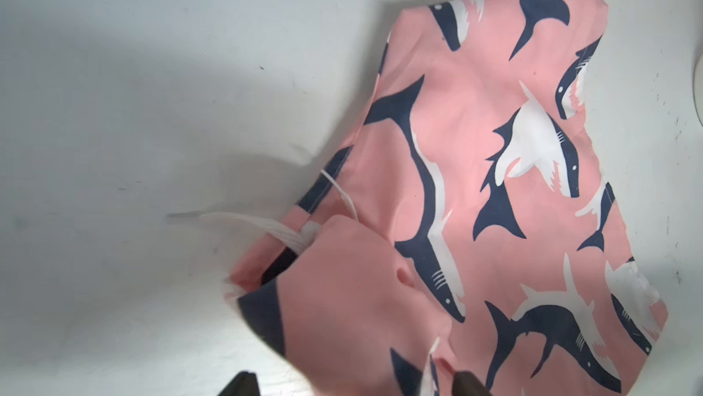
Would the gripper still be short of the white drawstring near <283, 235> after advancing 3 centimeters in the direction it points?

yes

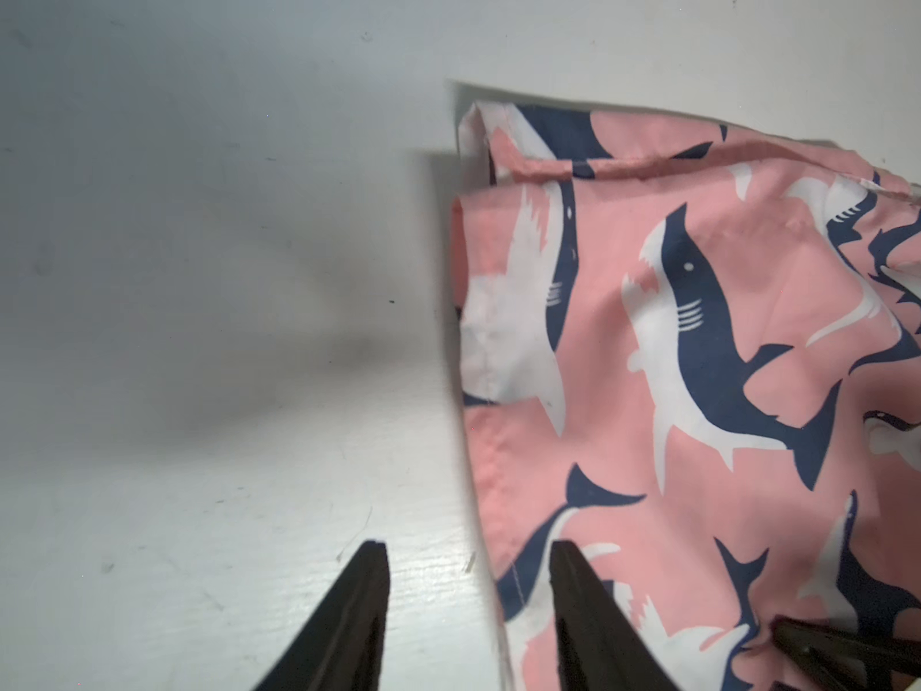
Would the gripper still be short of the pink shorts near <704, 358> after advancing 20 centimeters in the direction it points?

no

